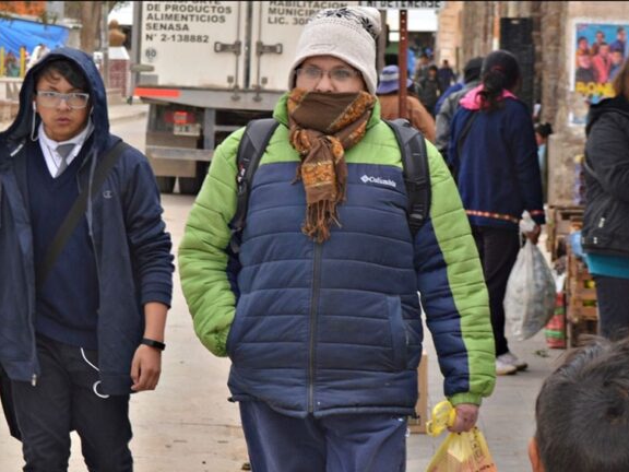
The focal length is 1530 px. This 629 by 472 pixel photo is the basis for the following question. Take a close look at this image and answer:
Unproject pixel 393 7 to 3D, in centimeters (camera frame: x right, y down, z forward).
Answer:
(43, -124, 832)

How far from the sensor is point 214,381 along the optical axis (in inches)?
334

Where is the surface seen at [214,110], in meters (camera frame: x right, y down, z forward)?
(-1.25, -1.56, 19.20)

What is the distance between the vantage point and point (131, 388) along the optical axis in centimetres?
445

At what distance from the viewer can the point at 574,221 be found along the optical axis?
1065 centimetres

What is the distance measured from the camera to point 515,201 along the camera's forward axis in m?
8.22

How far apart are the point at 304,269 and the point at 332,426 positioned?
1.36 feet

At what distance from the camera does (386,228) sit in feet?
13.0

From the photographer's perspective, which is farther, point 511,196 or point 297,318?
point 511,196

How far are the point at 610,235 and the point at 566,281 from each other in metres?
3.18

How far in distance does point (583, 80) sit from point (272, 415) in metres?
11.8

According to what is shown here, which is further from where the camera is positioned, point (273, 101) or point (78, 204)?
point (273, 101)

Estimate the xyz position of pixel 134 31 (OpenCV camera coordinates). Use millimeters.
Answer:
(-2253, -2569, 19289)

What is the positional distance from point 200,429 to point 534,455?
4.84 meters

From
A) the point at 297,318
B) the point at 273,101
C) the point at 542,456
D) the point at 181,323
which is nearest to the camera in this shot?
the point at 542,456

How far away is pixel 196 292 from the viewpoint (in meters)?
4.08

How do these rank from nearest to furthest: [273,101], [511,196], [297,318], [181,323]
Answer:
1. [297,318]
2. [511,196]
3. [181,323]
4. [273,101]

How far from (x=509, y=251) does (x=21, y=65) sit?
4871 cm

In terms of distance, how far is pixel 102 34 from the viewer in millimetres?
53865

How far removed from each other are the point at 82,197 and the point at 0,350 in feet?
1.63

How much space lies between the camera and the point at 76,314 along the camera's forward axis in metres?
4.43

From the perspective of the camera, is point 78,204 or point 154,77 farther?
point 154,77

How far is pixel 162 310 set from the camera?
177 inches
